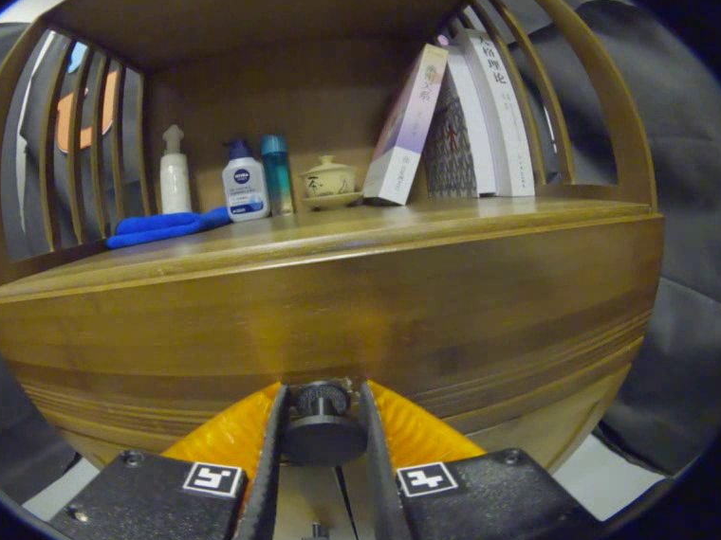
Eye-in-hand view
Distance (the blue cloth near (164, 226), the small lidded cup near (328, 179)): 0.217 m.
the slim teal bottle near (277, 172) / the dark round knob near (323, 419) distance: 0.411 m.
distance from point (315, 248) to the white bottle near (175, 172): 0.394 m.
